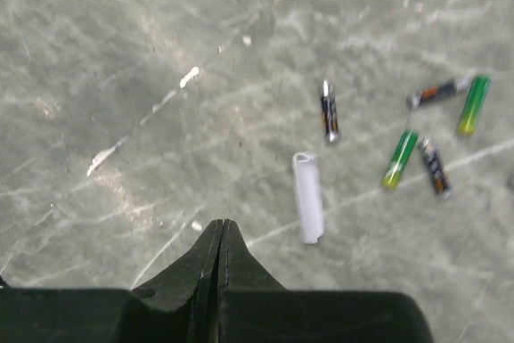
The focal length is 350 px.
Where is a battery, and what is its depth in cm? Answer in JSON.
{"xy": [410, 136], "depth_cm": 24.6}
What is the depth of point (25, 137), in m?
0.264
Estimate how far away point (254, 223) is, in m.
0.255
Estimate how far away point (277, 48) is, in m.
0.260
